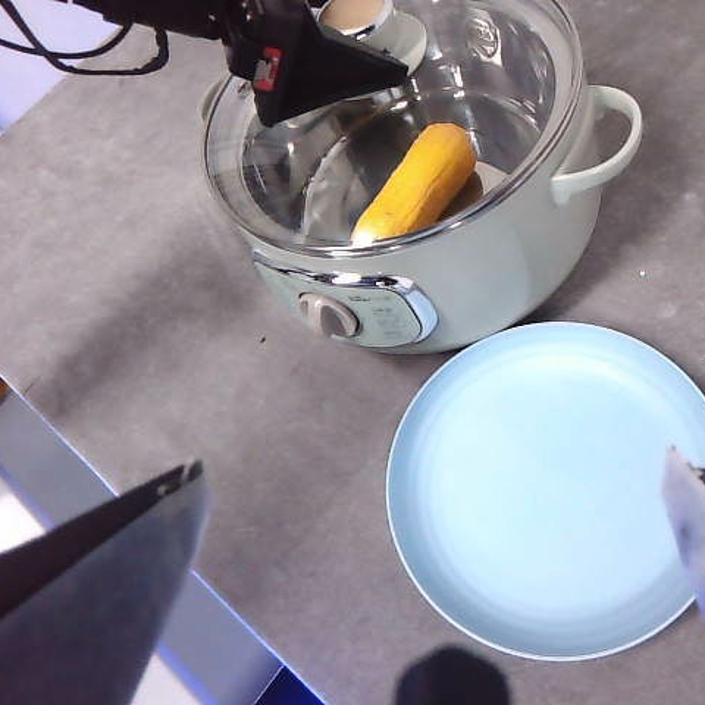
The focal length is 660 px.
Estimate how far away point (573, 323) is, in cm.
42.7
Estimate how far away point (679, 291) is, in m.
0.445
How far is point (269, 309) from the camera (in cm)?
53.0
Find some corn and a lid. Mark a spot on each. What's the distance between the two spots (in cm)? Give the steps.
Corn: at (438, 162), depth ≈ 44.0 cm
Lid: at (497, 74), depth ≈ 47.6 cm
Gap in the image plane ≈ 8.4 cm
Depth gap = 47.6 - 44.0 = 3.6 cm
Distance = √(gap in the image plane² + depth gap²) = √(8.4² + 3.6²) = 9.1 cm
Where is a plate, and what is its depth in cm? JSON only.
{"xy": [545, 525], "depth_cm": 39.0}
